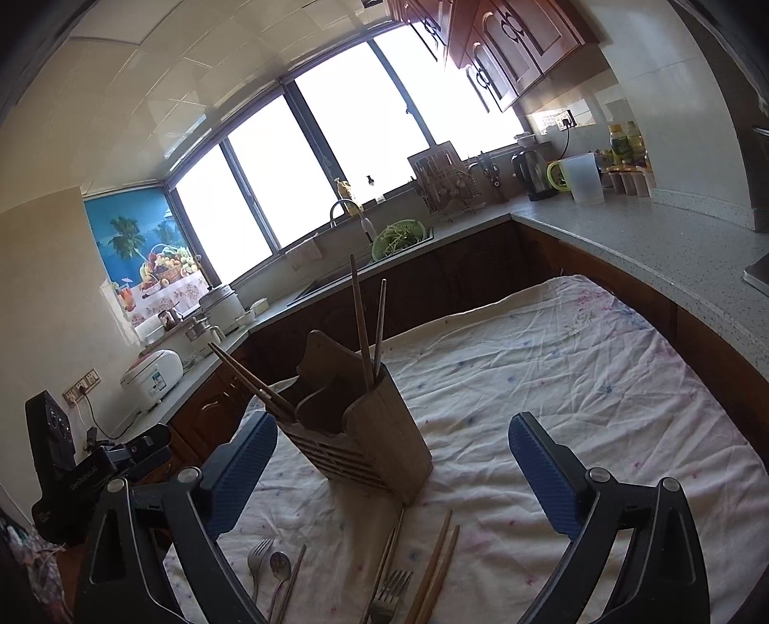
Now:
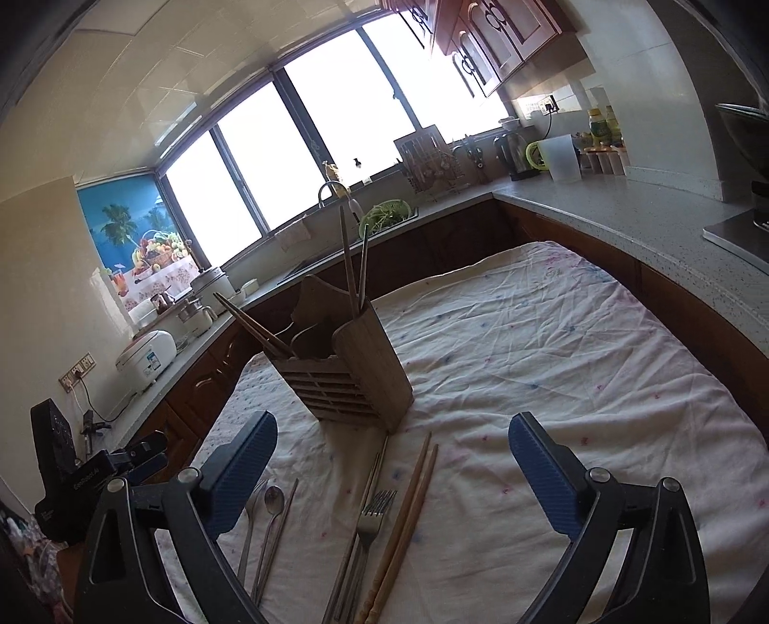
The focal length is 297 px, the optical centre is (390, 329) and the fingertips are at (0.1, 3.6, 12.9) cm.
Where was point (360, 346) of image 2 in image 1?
[374, 421]
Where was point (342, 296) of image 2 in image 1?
[354, 359]
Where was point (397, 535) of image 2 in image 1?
[413, 619]
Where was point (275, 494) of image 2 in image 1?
[282, 562]
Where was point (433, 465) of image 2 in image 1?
[453, 547]
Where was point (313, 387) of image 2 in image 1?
[321, 454]
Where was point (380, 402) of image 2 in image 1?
[396, 477]
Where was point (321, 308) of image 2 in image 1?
[330, 367]
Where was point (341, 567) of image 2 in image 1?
out of view
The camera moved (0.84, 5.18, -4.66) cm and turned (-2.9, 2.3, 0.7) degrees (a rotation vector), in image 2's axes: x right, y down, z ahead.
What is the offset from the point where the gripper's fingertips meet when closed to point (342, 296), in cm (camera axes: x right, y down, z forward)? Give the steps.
Match in image 1: (354, 359)
Lens distortion: small
With the camera's turn undone = (354, 359) rotated by (2.9, -2.3, -0.7) degrees = (342, 345)
Shift in y = 345 − 296 = 49 px
Pixels from centre = 345 − 329 = 16 px
Depth = (focal length × move down − pixels from centre × move ahead) ÷ shift = (297 × 5.18 − 16 × (-4.66)) ÷ 49 = (1538.46 − (-74.56)) ÷ 49 = 1613.02 ÷ 49 = 32.9 cm
Right of the camera = (x − centre x) × depth ÷ focal length = (342 − 390) × 32.9 ÷ 297 = -5.3 cm
Down from the camera = (y − centre y) × depth ÷ focal length = (296 − 329) × 32.9 ÷ 297 = -3.7 cm
From the fingertips = (right, down, depth) − fingertips = (-5.3, -3.7, 32.9) − (0.1, 3.6, 12.9) = (-5.4, -7.3, 20.0) cm
Between the fingers? no
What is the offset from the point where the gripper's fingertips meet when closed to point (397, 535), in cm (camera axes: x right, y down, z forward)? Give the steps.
Match in image 1: (413, 619)
Lens distortion: too large to triangulate
Depth ≈ 21.0 cm
Right of the camera ≈ 0.6 cm
Down from the camera ≈ 17.7 cm
From the fingertips = (right, down, depth) − fingertips = (0.6, 17.7, 21.0) − (0.1, 3.6, 12.9) = (0.5, 14.1, 8.1) cm
Between the fingers? no
